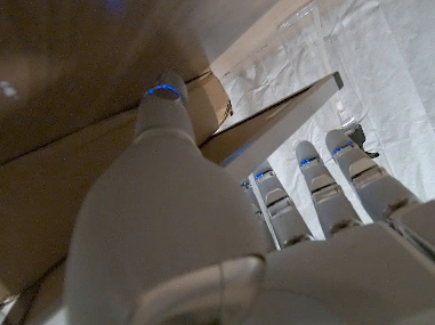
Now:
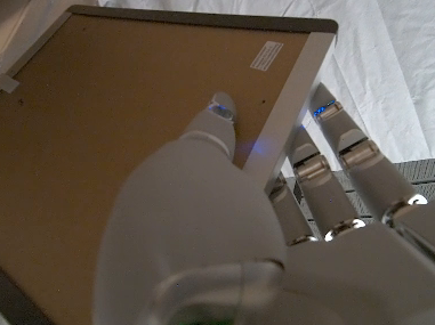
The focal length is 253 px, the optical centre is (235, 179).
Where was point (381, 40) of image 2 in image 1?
out of view
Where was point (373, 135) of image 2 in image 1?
hidden
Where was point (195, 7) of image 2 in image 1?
hidden
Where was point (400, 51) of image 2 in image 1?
out of view
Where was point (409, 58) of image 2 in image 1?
out of view
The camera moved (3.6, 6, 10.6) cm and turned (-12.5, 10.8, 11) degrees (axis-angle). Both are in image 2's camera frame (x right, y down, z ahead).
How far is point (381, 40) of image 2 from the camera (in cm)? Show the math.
Match in image 1: out of view, so can't triangulate
Estimated depth ≈ 57.4 cm
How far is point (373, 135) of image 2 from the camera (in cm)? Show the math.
Match in image 1: hidden, so can't triangulate
Estimated depth ≈ 75.5 cm
